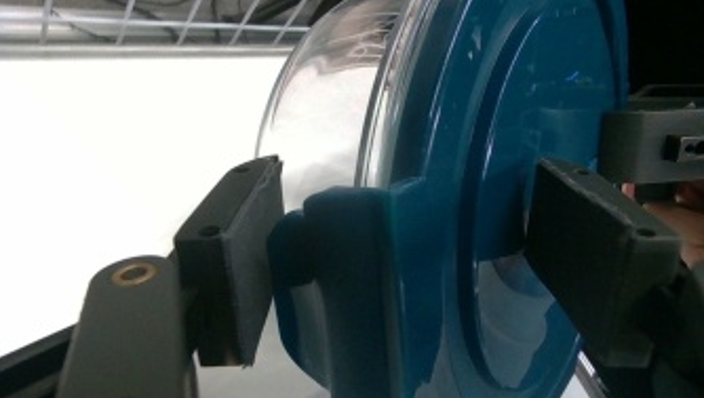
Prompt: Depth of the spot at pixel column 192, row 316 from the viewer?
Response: Its depth is about 7.3 centimeters.

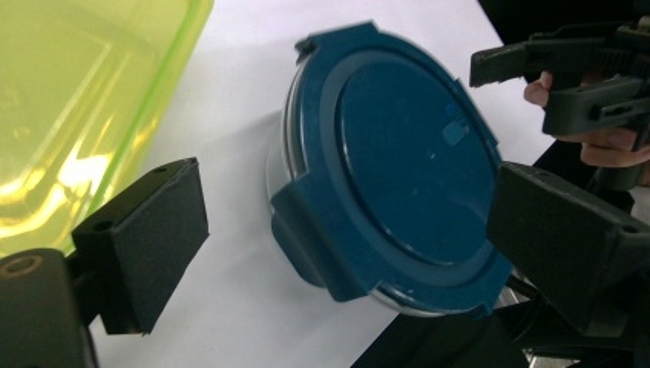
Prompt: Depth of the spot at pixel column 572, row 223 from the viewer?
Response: Its depth is about 7.1 centimeters.

